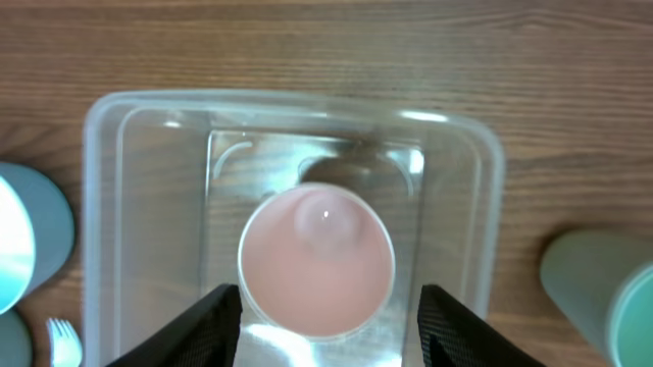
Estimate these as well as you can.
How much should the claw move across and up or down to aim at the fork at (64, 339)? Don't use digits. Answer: left twenty-two centimetres and down seventeen centimetres
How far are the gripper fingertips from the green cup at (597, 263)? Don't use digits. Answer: sixteen centimetres
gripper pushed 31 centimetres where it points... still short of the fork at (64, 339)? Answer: no
